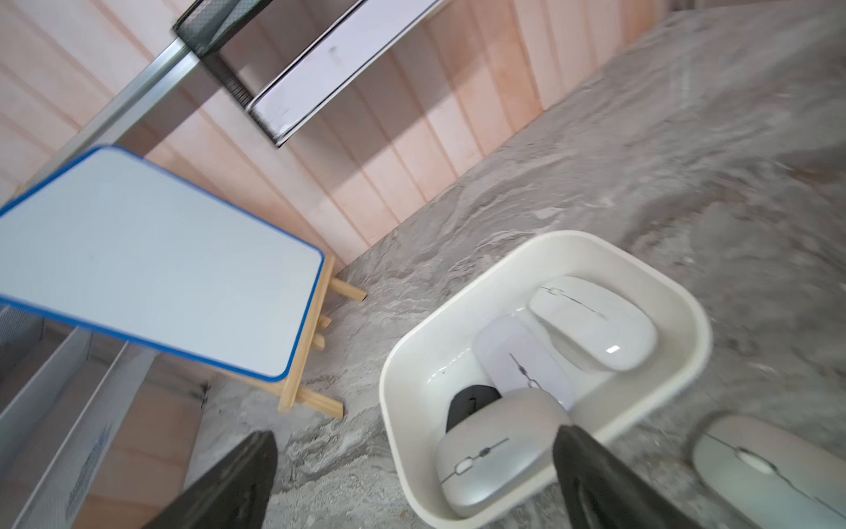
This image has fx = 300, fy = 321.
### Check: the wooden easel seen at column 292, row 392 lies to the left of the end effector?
yes

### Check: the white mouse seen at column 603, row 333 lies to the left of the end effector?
no

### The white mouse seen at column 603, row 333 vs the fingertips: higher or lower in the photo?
higher

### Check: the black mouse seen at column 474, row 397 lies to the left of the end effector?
no

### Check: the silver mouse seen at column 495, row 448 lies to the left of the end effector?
no

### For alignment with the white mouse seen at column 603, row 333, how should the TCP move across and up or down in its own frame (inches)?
6.0 inches to the right and 2.5 inches down

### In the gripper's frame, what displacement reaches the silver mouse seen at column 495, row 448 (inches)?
2.2 inches to the right, 4.5 inches down and 2.9 inches forward

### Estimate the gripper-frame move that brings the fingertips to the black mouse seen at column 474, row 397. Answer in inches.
2.2 inches to the right, 5.5 inches down and 5.4 inches forward

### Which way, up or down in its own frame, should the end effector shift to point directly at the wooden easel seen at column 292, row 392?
down

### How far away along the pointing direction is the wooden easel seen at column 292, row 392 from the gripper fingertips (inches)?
7.0 inches

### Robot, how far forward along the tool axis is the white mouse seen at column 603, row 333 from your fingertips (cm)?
13.1 centimeters

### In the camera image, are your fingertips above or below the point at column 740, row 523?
above

